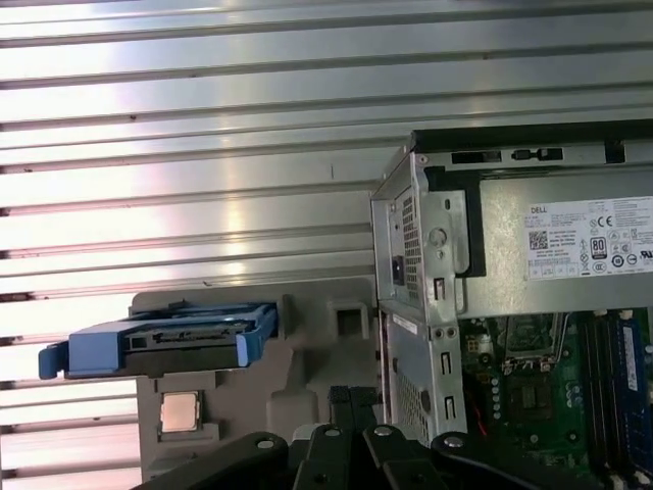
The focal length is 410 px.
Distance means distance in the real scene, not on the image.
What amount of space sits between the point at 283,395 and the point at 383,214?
187 mm

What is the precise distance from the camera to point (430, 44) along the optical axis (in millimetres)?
392

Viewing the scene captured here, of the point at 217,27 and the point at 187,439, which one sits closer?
the point at 187,439

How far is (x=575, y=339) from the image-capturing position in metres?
0.362

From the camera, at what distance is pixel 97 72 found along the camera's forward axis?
38.4cm

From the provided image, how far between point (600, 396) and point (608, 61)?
0.321 metres

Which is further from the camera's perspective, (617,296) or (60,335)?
(60,335)

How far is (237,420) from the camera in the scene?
0.363m

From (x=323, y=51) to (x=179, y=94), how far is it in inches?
5.71

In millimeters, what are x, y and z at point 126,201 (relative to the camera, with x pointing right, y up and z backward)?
(-187, 45, -379)

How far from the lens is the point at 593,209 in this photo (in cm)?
22.4

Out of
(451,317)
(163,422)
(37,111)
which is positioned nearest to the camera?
(451,317)

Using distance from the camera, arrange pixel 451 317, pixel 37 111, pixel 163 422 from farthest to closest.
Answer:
pixel 37 111 > pixel 163 422 > pixel 451 317

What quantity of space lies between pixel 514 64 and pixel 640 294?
267mm

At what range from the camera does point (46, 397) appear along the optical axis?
1.214 feet

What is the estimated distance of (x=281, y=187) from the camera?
38.3 cm

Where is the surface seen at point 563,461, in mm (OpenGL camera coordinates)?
(215, -190, -358)

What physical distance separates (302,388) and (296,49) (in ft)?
1.048

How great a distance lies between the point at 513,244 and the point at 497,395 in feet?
0.641

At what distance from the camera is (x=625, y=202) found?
225 millimetres

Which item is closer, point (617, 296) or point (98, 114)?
point (617, 296)

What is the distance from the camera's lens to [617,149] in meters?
0.216

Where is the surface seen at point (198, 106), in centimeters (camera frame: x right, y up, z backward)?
(-12.0, 13.6, -38.5)
